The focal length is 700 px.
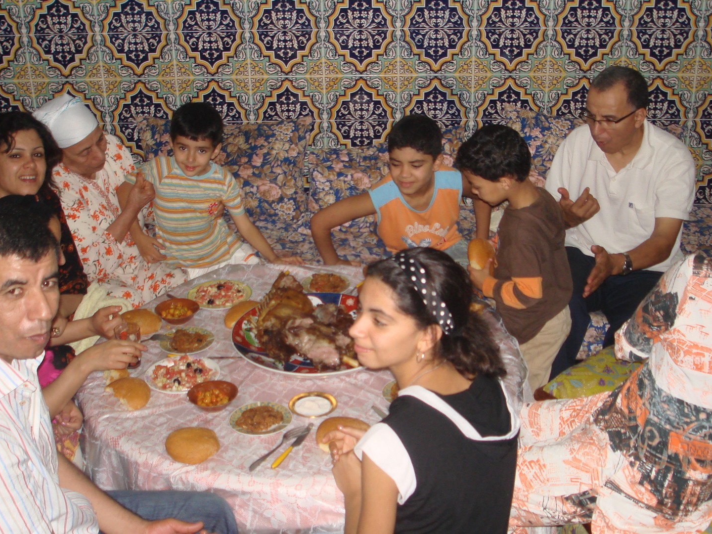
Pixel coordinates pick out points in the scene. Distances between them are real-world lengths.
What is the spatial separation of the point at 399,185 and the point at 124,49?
2.47 meters

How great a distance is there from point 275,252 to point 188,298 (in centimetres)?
120

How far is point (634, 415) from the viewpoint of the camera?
2.35 metres

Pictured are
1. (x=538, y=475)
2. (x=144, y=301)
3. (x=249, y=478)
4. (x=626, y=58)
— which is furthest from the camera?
(x=626, y=58)

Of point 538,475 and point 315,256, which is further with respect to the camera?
point 315,256

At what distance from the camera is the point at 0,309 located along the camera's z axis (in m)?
1.80

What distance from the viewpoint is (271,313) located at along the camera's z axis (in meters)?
2.82

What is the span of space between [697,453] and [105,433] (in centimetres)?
191

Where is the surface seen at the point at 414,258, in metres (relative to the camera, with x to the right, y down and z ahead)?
(0.17, -0.02, 2.03)

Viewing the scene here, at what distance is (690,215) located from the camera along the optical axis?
4926 mm

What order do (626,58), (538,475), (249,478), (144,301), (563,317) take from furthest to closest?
(626,58) > (144,301) > (563,317) > (538,475) > (249,478)

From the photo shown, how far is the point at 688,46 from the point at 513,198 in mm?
2653

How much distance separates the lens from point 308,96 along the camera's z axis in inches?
203

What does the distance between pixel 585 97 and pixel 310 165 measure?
206 centimetres

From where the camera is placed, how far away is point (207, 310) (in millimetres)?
3117

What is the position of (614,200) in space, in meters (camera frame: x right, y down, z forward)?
(1.55, -0.40, 4.17)

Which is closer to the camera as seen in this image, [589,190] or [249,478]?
[249,478]

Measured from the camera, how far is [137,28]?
497 centimetres

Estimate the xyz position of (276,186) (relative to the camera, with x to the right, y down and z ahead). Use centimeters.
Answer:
(-56, -57, 493)

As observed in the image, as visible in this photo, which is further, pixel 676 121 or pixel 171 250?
pixel 676 121

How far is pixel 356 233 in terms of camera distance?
192 inches

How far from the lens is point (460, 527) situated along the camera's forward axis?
187 cm

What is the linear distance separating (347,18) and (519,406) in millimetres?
3305
